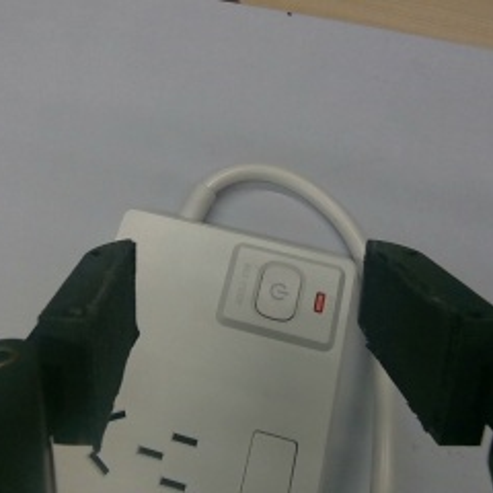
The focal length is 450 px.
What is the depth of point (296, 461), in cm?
13.2
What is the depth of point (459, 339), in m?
0.07
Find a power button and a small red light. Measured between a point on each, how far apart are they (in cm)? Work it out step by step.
Power button: pixel (272, 288), depth ≈ 14.9 cm
Small red light: pixel (319, 302), depth ≈ 14.7 cm
Gap in the image plane ≈ 1.6 cm
Depth gap = 14.9 - 14.7 = 0.2 cm
Distance = √(gap in the image plane² + depth gap²) = √(1.6² + 0.2²) = 1.6 cm
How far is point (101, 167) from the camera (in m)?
0.20
